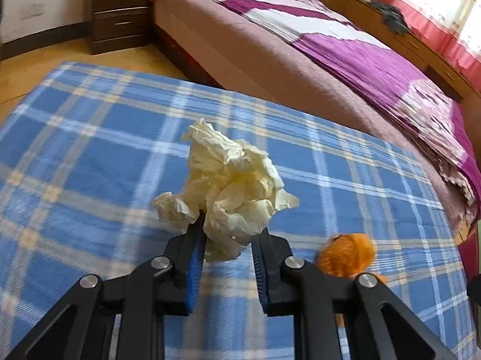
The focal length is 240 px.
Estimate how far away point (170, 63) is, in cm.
134.3
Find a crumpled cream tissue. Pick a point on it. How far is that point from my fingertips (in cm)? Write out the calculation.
Where the fingertips would meet: pixel (230, 218), depth ~ 13.1 cm
Crumpled cream tissue: pixel (234, 186), depth ~ 9.3 cm
Ahead = object depth - fingertip depth = 9.3 - 13.1 = -3.8 cm
Right of the fingertips ~ 0.1 cm
Down from the fingertips ~ -2.3 cm
Straight-line distance = sqrt(ahead**2 + right**2 + down**2) = sqrt((-3.8)**2 + 0.1**2 + (-2.3)**2) = 4.4 cm
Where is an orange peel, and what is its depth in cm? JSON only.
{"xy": [345, 255], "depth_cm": 14.0}
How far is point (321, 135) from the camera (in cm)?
26.9
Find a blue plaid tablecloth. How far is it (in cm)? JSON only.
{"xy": [77, 151], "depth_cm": 16.1}
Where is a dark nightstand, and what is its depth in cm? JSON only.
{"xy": [120, 10], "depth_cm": 112.9}
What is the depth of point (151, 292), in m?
0.061
